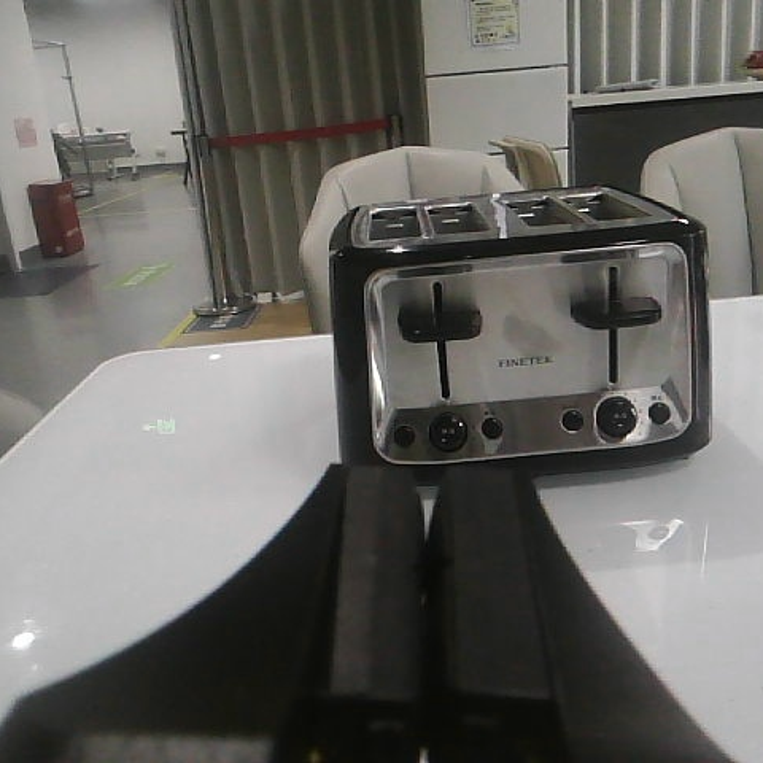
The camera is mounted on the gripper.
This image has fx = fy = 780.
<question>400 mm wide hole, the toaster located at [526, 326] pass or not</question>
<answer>yes</answer>
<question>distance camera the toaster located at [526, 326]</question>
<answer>514 mm</answer>
